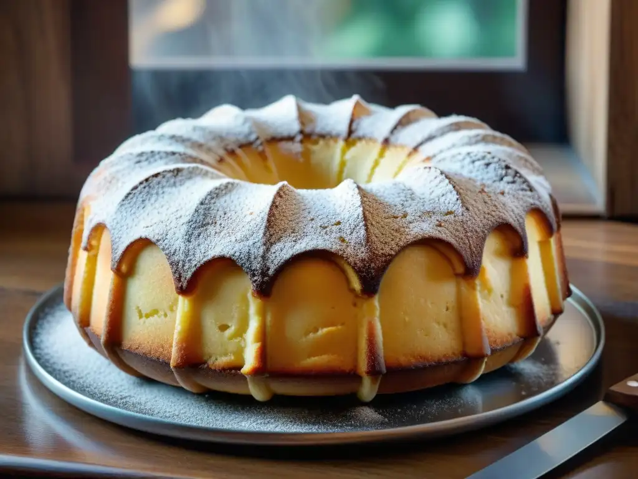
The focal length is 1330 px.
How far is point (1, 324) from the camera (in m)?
0.816
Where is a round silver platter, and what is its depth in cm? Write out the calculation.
Pixel: (296, 411)
Edge pixels: (50, 390), (595, 363)
Apparent size = √((595 − 50)² + (390 − 363)²) = 546 px
Real size ≈ 27.5 cm
Distance = focal length × real size / apparent size = 1330 × 27.5 / 546 = 67.0 cm
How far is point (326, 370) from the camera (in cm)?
65.0
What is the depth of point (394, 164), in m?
0.802
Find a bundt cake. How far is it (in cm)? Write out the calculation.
Pixel: (317, 253)
Edge pixels: (72, 257), (562, 249)
Apparent size = √((562 − 72)² + (257 − 249)²) = 490 px
Real size ≈ 24.9 cm
Distance = focal length × real size / apparent size = 1330 × 24.9 / 490 = 67.6 cm
